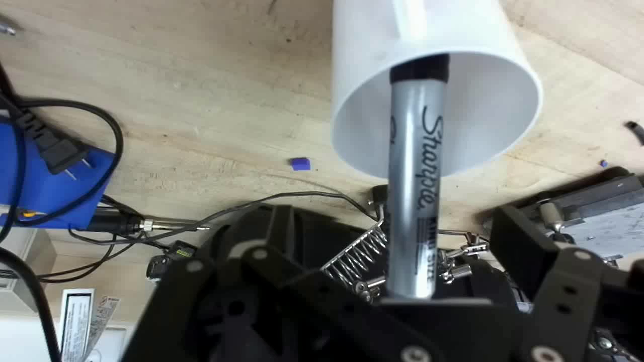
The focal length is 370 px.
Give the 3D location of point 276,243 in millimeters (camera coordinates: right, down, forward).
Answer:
(-16, 21, 126)

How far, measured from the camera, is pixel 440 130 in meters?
0.14

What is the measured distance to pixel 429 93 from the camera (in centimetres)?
13.3

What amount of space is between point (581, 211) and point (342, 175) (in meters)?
0.23

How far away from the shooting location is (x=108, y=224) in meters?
0.37

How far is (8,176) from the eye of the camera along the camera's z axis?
26.1 cm

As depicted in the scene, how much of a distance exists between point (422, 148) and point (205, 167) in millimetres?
222

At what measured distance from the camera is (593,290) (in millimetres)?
92

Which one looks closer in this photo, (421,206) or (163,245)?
(421,206)

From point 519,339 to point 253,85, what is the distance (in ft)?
0.65

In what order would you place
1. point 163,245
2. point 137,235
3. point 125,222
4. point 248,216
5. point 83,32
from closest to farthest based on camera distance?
point 83,32 → point 248,216 → point 125,222 → point 137,235 → point 163,245

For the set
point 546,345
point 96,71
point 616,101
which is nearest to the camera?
point 546,345

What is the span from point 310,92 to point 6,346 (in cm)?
53.9

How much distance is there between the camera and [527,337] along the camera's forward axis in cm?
7.4

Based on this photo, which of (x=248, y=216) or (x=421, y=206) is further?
(x=248, y=216)

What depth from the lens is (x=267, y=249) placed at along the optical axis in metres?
0.12

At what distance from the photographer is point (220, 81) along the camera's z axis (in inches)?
8.89

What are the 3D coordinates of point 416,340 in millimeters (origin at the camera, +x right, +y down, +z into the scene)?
(18, 31, 73)

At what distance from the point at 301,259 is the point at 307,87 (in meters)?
0.17

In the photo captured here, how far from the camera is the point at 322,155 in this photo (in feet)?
0.97

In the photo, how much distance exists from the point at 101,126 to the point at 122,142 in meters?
0.02

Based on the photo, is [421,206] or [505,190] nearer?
[421,206]

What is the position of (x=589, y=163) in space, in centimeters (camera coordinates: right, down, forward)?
(22.4, -1.6, 31.2)
